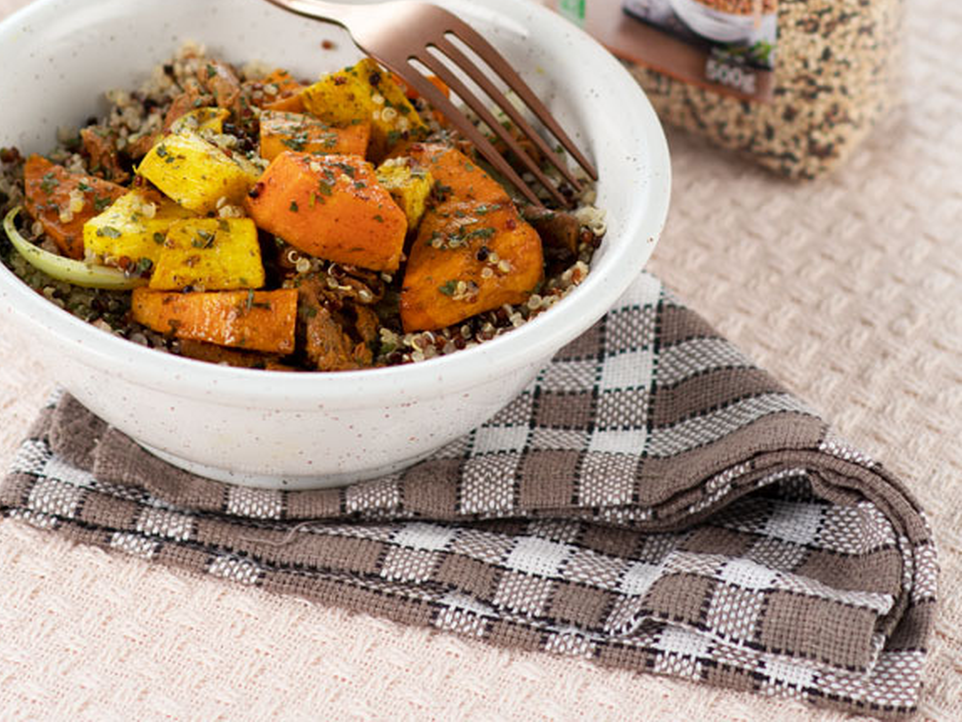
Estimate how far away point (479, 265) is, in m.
0.87
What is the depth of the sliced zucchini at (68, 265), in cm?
86.8
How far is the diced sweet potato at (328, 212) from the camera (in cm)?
86.2
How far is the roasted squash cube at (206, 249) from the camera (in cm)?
86.0
